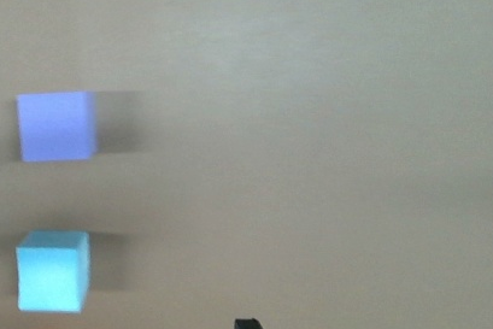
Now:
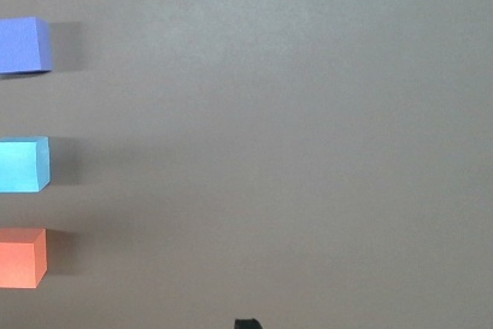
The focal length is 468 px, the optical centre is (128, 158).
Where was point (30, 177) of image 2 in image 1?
[67, 294]
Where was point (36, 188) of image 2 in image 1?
[74, 306]
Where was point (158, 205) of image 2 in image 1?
[222, 319]
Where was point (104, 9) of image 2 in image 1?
[165, 77]
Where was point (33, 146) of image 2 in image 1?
[70, 255]
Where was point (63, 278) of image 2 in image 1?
out of view
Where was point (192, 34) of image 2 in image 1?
[275, 112]
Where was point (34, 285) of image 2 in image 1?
out of view
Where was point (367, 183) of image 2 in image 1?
[488, 302]
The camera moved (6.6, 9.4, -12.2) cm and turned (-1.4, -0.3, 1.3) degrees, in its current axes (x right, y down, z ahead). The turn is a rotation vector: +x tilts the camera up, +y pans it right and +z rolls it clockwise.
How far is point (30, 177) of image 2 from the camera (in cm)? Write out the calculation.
Match in image 1: (67, 294)
Lens distortion: small
Corrected for the turn = (67, 294) rotated by (1.4, 0.3, -1.3) degrees = (73, 283)
Disparity in y = 283 - 177 = 106 px
Pixels from centre = 283 - 158 = 125 px
Depth = (focal length * move down - pixels from centre * move ahead) / disparity = (468 * 9.4 - 125 * (-12.2)) / 106 = (4399.2 - (-1525)) / 106 = 5924.2 / 106 = 55.9 cm
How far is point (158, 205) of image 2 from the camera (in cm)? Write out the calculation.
Match in image 1: (222, 319)
Lens distortion: small
Corrected for the turn = (222, 319) rotated by (1.4, 0.3, -1.3) degrees = (227, 304)
Disparity in y = 304 - 205 = 99 px
Pixels from centre = 304 - 158 = 146 px
Depth = (focal length * move down - pixels from centre * move ahead) / disparity = (468 * 9.4 - 146 * (-12.2)) / 99 = (4399.2 - (-1781.2)) / 99 = 6180.4 / 99 = 62.4 cm
